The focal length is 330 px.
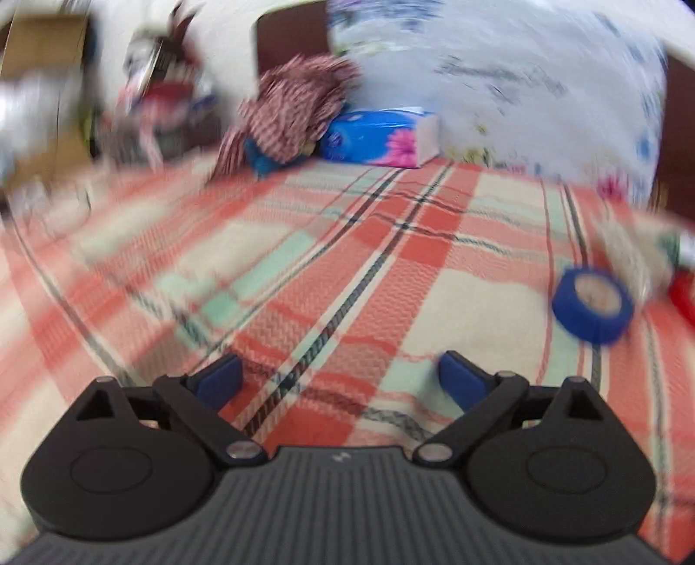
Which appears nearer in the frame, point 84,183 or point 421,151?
point 421,151

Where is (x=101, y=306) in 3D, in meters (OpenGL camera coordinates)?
(-0.171, -0.020, -0.188)

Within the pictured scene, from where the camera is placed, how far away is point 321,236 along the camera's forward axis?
24.4 centimetres

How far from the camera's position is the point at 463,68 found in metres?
0.330

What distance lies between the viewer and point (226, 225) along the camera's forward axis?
267 mm

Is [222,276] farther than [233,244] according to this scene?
No

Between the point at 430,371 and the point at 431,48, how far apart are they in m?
0.403

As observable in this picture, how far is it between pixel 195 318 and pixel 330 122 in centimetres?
30.2

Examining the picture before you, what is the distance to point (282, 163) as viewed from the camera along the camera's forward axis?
14.50 inches

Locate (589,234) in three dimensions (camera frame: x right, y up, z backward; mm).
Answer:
(235, 41, -233)

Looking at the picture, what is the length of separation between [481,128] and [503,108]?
1.69 inches

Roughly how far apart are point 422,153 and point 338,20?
248 mm

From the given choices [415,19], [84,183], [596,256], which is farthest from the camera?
[84,183]

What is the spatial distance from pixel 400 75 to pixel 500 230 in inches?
10.99

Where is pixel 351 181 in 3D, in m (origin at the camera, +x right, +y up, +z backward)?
(0.014, 0.101, -0.326)

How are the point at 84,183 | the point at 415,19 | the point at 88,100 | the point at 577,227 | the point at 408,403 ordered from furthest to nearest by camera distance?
the point at 88,100 > the point at 84,183 > the point at 415,19 > the point at 577,227 > the point at 408,403

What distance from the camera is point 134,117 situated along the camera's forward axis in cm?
41.9

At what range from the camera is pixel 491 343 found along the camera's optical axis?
154 millimetres

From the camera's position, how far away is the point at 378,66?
1.249 feet

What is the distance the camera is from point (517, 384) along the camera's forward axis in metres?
0.083

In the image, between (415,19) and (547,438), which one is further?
(415,19)

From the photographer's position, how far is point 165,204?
12.65 inches

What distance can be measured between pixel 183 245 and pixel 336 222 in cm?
12.9
